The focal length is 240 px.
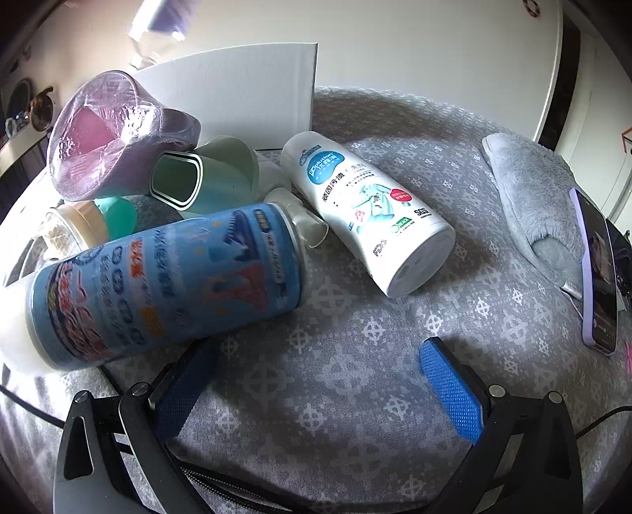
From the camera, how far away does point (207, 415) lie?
80 mm

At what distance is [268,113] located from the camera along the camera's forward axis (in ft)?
0.626

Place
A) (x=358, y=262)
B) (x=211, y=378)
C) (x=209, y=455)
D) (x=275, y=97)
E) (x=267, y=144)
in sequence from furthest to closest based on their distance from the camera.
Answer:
1. (x=267, y=144)
2. (x=275, y=97)
3. (x=358, y=262)
4. (x=211, y=378)
5. (x=209, y=455)

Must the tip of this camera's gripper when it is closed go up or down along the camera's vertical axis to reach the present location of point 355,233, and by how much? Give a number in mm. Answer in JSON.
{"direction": "up", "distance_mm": 52}

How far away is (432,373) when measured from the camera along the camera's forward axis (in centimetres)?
8.7

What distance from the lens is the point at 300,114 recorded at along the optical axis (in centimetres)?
19.6

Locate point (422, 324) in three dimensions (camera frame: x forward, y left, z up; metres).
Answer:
(0.110, -0.053, -0.028)

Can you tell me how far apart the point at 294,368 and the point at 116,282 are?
0.080 m

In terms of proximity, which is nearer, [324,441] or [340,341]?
[324,441]

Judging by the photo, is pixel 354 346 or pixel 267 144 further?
pixel 267 144

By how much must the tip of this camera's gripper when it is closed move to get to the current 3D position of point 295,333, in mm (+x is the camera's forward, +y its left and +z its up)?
(-22, 11, 7)

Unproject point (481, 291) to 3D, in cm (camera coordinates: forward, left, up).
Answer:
(12.2, -10.0, -1.5)

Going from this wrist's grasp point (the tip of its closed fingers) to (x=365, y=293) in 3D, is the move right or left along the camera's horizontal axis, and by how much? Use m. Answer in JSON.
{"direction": "right", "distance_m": 0.024}

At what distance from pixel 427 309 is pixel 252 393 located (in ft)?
0.304

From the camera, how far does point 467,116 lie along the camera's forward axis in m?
0.393

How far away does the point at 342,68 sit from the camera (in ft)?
1.479

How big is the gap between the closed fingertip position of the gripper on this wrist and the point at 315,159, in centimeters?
10.2

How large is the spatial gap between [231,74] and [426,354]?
0.244m

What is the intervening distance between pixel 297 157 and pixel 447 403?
15.7cm

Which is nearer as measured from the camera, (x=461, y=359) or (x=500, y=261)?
(x=461, y=359)

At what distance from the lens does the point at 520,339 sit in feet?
0.329

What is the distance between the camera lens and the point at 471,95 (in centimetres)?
47.4

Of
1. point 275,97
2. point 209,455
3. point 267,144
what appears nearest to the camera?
point 209,455

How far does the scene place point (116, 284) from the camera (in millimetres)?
67

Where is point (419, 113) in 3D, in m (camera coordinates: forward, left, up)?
(0.339, -0.182, 0.271)

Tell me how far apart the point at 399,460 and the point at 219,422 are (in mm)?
74
